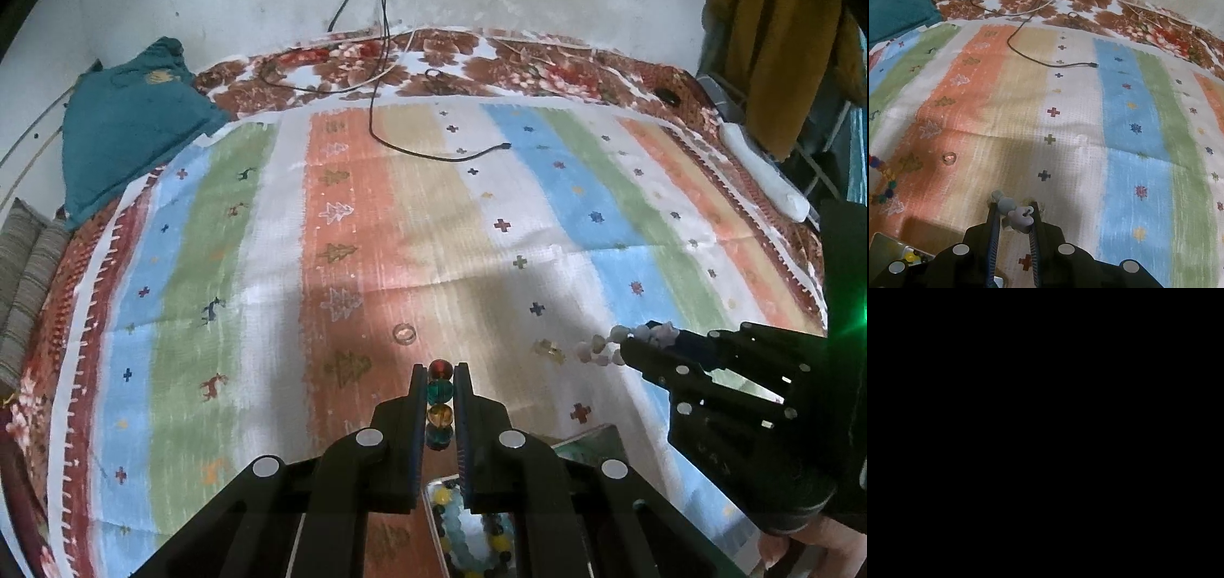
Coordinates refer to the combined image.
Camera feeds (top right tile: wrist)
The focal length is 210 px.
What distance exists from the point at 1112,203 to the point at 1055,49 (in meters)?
0.365

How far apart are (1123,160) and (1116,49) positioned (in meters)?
0.363

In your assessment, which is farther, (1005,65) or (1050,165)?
(1005,65)

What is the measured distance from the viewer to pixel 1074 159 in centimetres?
28.4

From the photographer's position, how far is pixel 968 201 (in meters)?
0.235

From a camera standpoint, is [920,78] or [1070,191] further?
[920,78]

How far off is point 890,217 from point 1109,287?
0.261m

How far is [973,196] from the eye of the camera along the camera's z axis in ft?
0.787

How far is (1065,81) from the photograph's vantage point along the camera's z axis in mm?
387

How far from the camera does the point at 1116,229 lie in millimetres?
231

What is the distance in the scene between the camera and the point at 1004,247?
0.209 meters

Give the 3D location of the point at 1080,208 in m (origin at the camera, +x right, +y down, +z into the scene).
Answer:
(0.043, 0.077, 0.243)

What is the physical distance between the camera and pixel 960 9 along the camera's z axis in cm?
61.5

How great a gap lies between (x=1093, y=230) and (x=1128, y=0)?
0.868 m

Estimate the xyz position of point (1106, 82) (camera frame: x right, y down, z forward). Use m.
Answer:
(0.123, -0.124, 0.399)

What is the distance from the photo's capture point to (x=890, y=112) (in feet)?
0.998

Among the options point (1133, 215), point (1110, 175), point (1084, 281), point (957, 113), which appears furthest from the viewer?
point (957, 113)

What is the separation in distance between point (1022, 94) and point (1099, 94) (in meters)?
0.140

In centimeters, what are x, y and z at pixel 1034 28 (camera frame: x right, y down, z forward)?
(-2.3, -32.4, 52.6)

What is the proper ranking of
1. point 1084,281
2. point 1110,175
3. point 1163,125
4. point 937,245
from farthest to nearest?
1. point 1163,125
2. point 1110,175
3. point 937,245
4. point 1084,281

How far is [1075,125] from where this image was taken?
320 mm

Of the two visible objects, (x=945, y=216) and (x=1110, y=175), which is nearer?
(x=945, y=216)

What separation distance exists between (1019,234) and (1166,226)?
0.197 m
